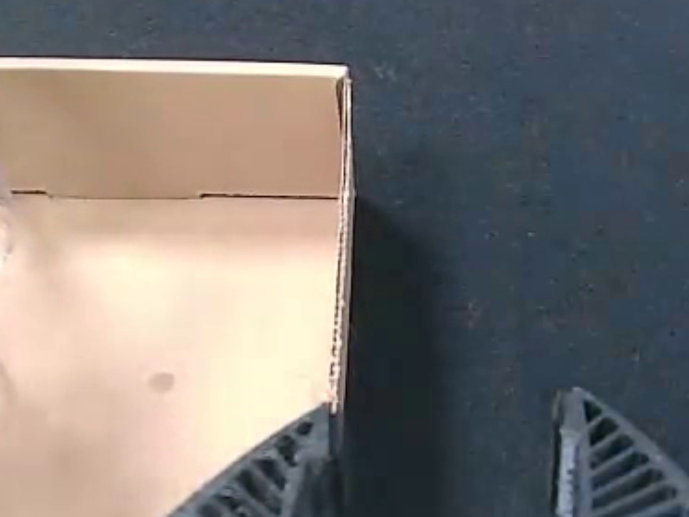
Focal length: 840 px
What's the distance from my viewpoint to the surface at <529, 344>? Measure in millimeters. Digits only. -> 228
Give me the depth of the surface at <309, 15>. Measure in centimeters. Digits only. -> 33
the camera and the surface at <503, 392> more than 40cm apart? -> no
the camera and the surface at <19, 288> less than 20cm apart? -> no
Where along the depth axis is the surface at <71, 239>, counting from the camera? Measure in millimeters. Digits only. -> 261
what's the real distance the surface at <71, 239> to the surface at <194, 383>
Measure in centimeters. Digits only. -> 7
